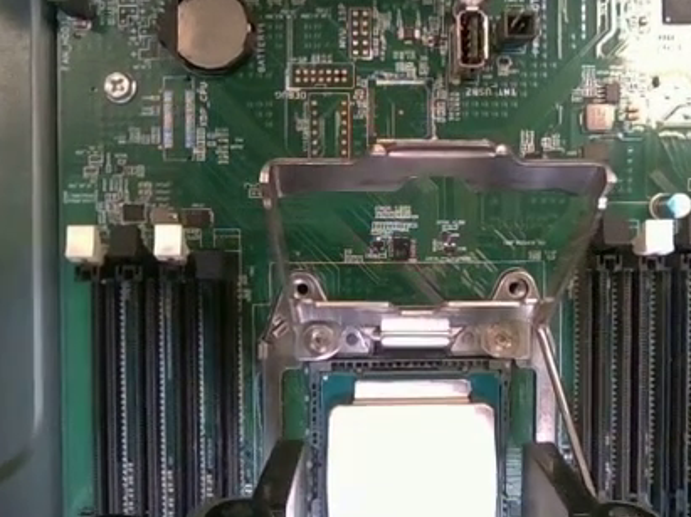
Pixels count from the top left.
please estimate depth for the cpu at x=412, y=489
(a) 7 in
(b) 3 in
(c) 14 in
a
What's the camera depth reading for the spot at x=654, y=492?
(a) 26 in
(b) 13 in
(c) 7 in
c
3 in — is the spot at x=41, y=47 closer than that to the camera?
(a) Yes
(b) No
b
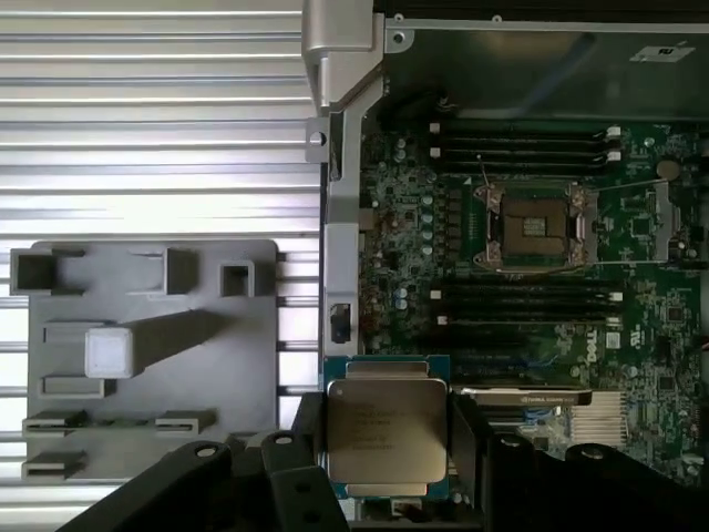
please estimate depth for the cpu at x=387, y=432
(a) 5 in
(b) 11 in
a
What's the camera depth reading for the spot at x=596, y=80?
(a) 12 in
(b) 8 in
(c) 6 in
a
9 in — is the spot at x=403, y=403 closer than that to the camera?
(a) No
(b) Yes
b
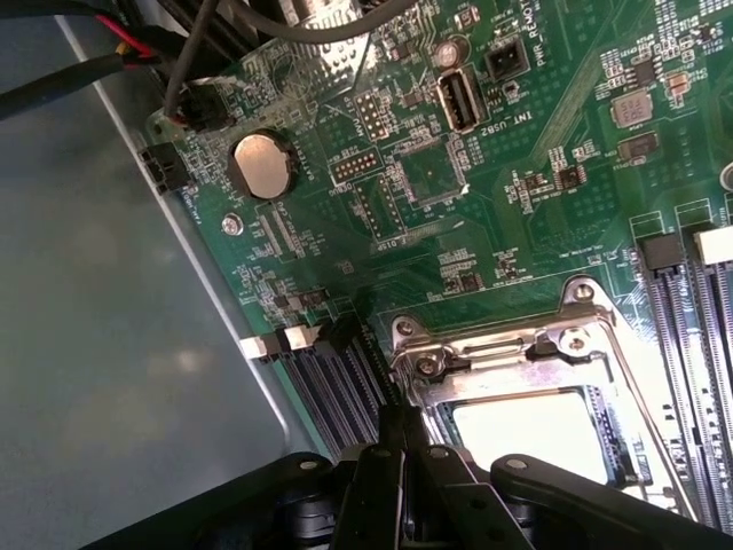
please estimate depth for the coin battery at x=265, y=164
(a) 8 in
(b) 6 in
b
What's the camera depth reading for the cpu at x=536, y=430?
(a) 6 in
(b) 3 in
(c) 2 in
(d) 1 in
a
1.7 in — is the spot at x=601, y=52 closer than that to the camera?
(a) Yes
(b) No
b
